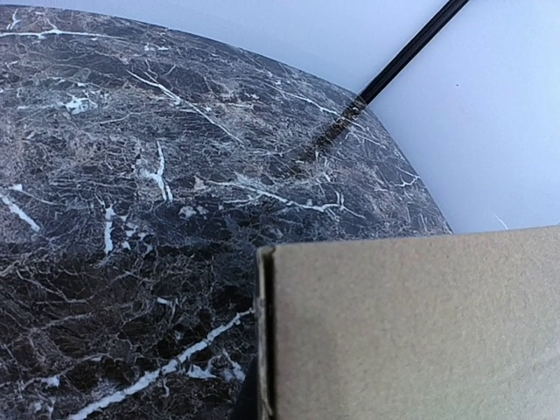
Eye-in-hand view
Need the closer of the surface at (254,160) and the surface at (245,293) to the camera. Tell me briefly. Looks like the surface at (245,293).
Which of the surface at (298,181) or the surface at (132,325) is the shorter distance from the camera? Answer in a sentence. The nearer one is the surface at (132,325).
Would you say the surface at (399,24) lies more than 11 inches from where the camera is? yes
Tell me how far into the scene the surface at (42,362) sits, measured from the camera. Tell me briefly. About 4.9 inches.
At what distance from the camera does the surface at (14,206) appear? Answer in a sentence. Its depth is about 6.3 inches.
